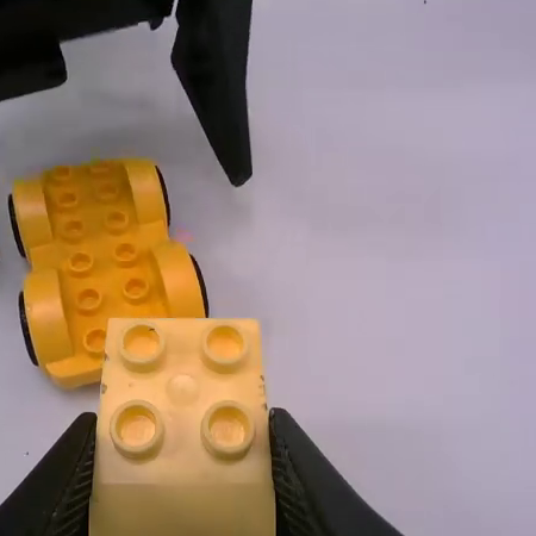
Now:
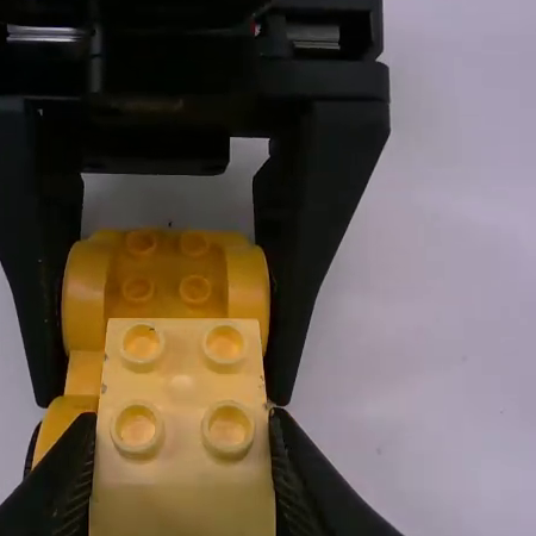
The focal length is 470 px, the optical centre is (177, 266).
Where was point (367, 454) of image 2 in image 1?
[251, 291]
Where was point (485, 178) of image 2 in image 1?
[323, 108]
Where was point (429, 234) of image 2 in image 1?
[284, 150]
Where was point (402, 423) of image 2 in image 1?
[274, 269]
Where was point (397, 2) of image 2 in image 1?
out of view
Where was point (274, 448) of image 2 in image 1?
on the gripper
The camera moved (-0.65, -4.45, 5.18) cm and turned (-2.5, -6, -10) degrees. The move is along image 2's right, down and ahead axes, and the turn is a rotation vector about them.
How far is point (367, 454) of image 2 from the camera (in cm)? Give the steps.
In image 1: (251, 291)
Lens distortion: small
Corrected for the turn = (251, 291) rotated by (2.5, 6, 10) degrees = (298, 288)
Parallax in y = 288 - 454 = -166 px
Pixels from centre = 288 - 266 = 22 px
Depth = (focal length × move down - pixels from centre × move ahead) / parallax = (470 × (-4.45) - 22 × 5.18) / (-166) = (-2091.5 - 113.96) / (-166) = -2205.46 / (-166) = 13.3 cm
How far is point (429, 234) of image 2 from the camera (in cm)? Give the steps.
In image 1: (284, 150)
Lens distortion: small
Corrected for the turn = (284, 150) rotated by (2.5, 6, 10) degrees = (360, 150)
Parallax in y = 150 - 234 = -84 px
Pixels from centre = 150 - 266 = -116 px
Depth = (focal length × move down - pixels from centre × move ahead) / parallax = (470 × (-4.45) - (-116) × 5.18) / (-84) = (-2091.5 - (-600.88)) / (-84) = -1490.62 / (-84) = 17.7 cm
